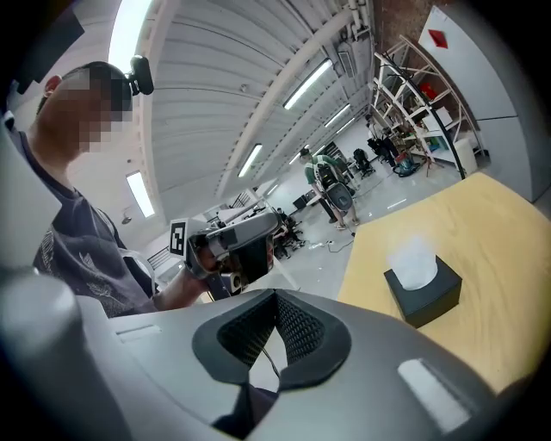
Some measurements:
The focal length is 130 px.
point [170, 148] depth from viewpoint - 5 feet
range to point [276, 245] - 12 feet
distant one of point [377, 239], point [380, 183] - point [380, 183]
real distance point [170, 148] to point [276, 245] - 10 feet
